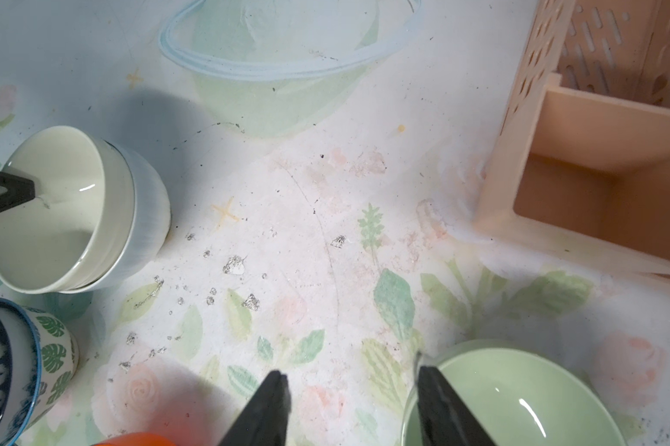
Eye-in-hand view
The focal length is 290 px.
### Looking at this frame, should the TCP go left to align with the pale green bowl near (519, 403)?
Nope

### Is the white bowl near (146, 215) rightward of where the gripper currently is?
Nope

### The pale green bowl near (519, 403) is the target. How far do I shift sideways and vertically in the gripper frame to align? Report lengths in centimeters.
right: 12.6 and down: 12.1

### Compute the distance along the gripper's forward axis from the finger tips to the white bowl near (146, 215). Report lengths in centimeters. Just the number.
14.5

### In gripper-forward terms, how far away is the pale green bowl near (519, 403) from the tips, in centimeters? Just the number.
7.0

